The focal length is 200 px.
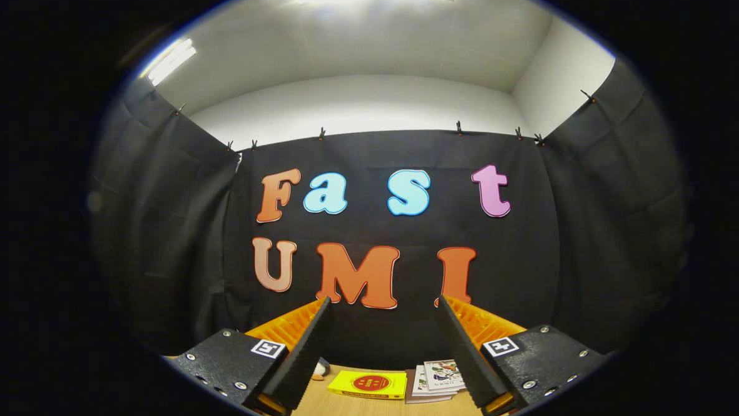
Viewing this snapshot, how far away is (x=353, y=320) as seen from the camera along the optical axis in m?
0.792

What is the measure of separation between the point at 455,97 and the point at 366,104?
1.019 meters

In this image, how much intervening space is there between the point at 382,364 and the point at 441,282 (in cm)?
53.9

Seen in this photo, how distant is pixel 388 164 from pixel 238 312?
137.2 cm

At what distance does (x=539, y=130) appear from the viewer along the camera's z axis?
61.57 inches

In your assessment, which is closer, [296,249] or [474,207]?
[474,207]

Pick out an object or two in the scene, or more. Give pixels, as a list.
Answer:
- yellow book (367, 384)

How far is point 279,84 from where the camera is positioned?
2.165 m

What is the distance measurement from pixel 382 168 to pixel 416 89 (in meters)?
1.649

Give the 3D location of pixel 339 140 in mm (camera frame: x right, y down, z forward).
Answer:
(-186, -469, 1169)

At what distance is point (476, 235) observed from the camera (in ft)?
2.630

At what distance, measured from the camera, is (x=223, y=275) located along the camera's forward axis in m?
0.978

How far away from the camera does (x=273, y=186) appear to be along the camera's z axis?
1.167 metres

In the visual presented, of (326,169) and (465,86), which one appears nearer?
(326,169)

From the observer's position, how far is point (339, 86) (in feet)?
6.586

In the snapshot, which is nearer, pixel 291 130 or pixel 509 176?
pixel 509 176

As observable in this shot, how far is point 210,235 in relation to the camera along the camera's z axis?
1.022 metres

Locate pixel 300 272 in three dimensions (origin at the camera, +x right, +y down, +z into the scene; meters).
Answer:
(-0.349, 0.359, 0.932)
